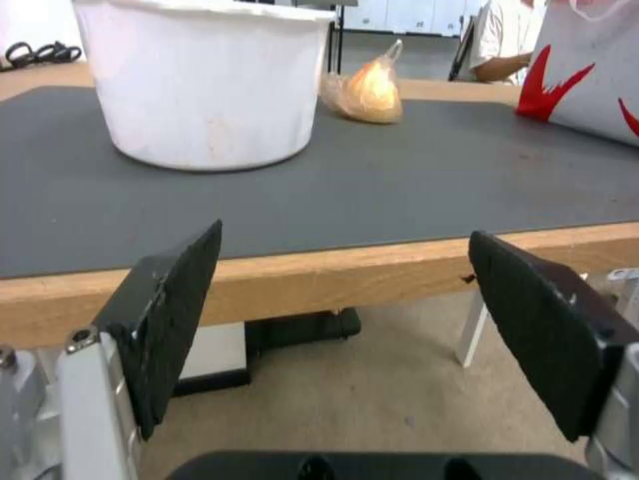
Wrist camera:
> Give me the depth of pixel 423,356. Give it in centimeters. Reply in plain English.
Its depth is about 128.0 cm.
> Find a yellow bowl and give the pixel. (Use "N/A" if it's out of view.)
N/A
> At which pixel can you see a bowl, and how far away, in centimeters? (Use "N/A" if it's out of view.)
207,81, 22.7 cm
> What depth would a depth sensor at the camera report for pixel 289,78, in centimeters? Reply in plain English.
Roughly 25.2 cm.
